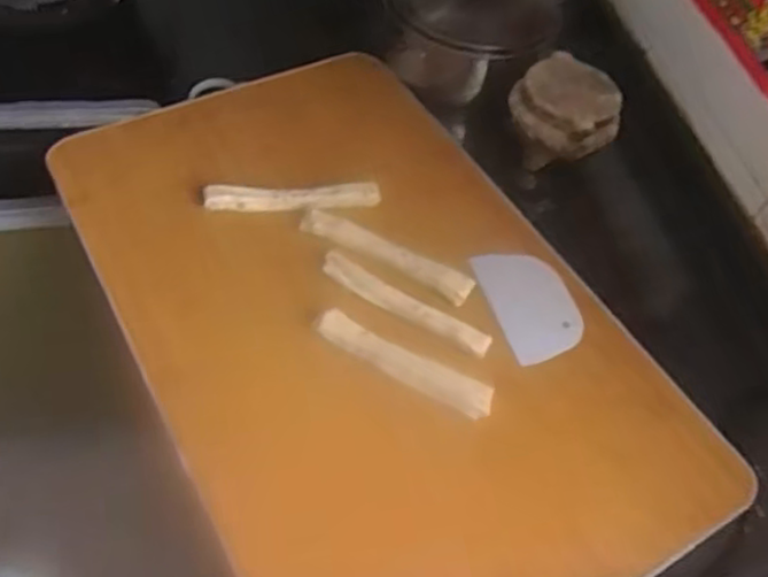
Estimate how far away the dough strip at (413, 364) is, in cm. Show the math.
Opposite edges: (317, 320), (491, 408)
Physical size ≈ 16.3 cm
Size in the image = √((491 − 317)² + (408 − 320)²) = 195 px
Focal length ≈ 760 px
Depth = focal length × physical size ÷ size in the image = 760 × 16.3 ÷ 195 = 63.5 cm
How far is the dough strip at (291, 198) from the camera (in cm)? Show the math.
Opposite edges: (203, 199), (380, 195)
Physical size ≈ 17.1 cm
Size in the image = √((380 − 203)² + (199 − 195)²) = 177 px
Depth = focal length × physical size ÷ size in the image = 760 × 17.1 ÷ 177 = 73.4 cm
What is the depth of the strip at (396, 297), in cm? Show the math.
Opposite edges: (324, 260), (487, 352)
Physical size ≈ 16.4 cm
Size in the image = √((487 − 324)² + (352 − 260)²) = 187 px
Depth = focal length × physical size ÷ size in the image = 760 × 16.4 ÷ 187 = 66.7 cm
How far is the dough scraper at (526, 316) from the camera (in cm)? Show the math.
Opposite edges: (495, 253), (549, 360)
Physical size ≈ 10.8 cm
Size in the image = √((549 − 495)² + (360 − 253)²) = 120 px
Depth = focal length × physical size ÷ size in the image = 760 × 10.8 ÷ 120 = 68.4 cm
